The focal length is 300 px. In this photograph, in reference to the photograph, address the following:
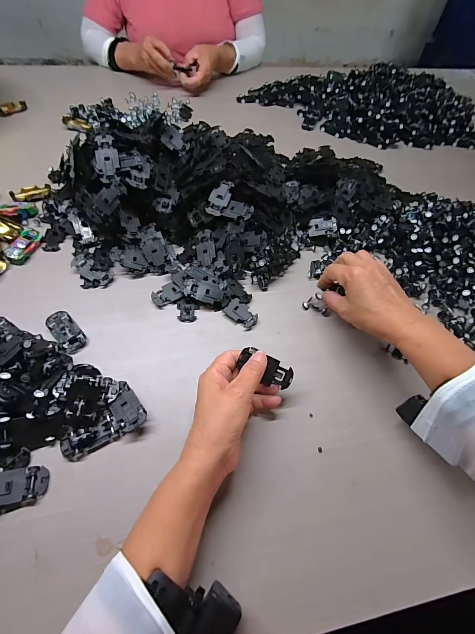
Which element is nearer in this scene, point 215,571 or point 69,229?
point 215,571

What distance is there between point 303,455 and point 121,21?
116.1 centimetres

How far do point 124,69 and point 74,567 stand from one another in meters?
1.079

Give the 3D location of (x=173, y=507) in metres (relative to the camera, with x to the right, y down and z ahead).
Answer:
(-0.052, 0.155, 0.243)

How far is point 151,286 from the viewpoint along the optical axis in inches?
17.15

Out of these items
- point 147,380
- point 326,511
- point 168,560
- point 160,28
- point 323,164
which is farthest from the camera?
point 160,28

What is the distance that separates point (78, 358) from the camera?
371 mm

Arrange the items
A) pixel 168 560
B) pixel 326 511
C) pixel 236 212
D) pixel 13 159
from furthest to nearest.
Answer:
pixel 13 159 → pixel 236 212 → pixel 326 511 → pixel 168 560

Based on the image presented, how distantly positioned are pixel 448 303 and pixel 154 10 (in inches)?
40.35

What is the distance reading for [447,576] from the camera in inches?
10.65

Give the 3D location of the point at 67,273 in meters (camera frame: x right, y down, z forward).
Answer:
(-0.252, -0.064, 0.441)

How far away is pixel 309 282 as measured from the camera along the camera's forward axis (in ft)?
1.509

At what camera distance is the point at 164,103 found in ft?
2.397

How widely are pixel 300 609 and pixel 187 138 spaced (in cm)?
63.4

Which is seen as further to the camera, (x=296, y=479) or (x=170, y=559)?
(x=296, y=479)

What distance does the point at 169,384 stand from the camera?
36.8 centimetres

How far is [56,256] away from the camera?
0.461m

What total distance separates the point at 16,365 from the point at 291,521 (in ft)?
1.098

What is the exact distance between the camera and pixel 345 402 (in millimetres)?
362

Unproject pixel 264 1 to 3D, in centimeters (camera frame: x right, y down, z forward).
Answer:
(18.3, -210.9, 199.3)

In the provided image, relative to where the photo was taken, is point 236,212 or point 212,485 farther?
point 236,212

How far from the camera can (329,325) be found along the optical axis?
16.57 inches
